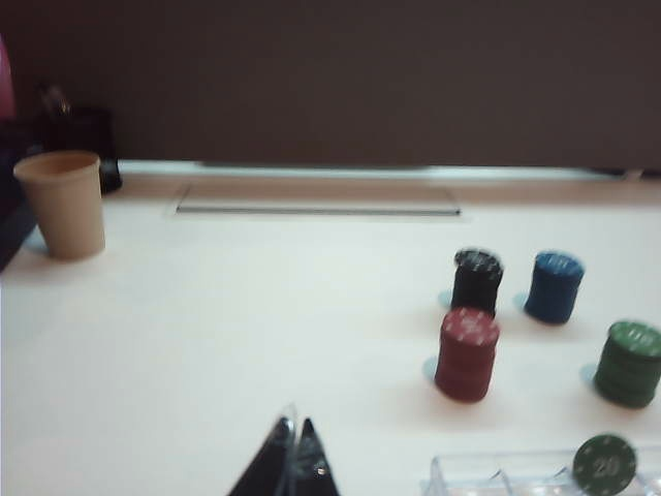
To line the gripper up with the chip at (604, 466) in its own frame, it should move 16.1 cm to the right and 16.2 cm down.
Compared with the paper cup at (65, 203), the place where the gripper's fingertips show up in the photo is lower.
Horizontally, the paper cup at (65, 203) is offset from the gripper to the left.
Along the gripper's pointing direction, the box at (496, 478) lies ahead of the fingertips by 11.9 cm.
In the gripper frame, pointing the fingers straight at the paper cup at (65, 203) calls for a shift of 25.8 cm to the left and 10.2 cm down.
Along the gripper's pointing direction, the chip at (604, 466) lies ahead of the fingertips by 11.3 cm.
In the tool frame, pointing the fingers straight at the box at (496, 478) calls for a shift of 10.3 cm to the right and 18.0 cm down.
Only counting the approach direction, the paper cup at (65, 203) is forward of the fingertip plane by 35.1 cm.
